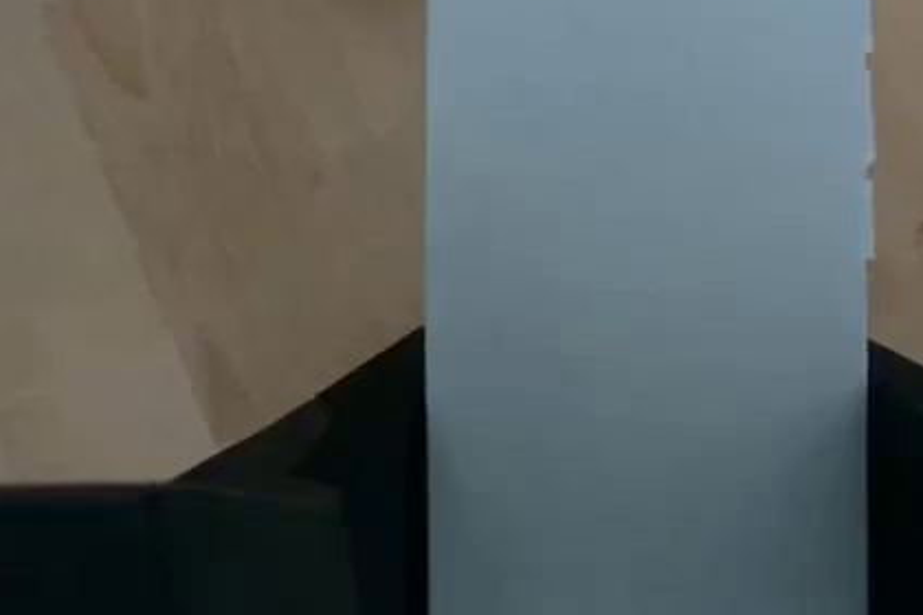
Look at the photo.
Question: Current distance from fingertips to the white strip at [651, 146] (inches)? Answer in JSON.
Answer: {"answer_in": 1.6}

